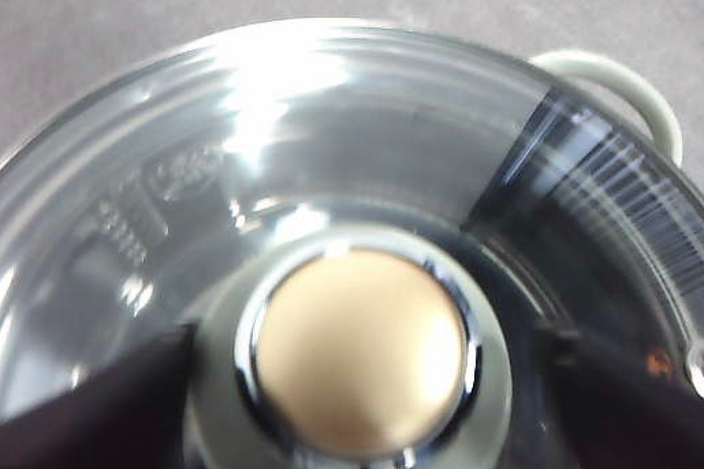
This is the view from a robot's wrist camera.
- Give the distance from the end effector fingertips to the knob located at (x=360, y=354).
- about 15 millimetres
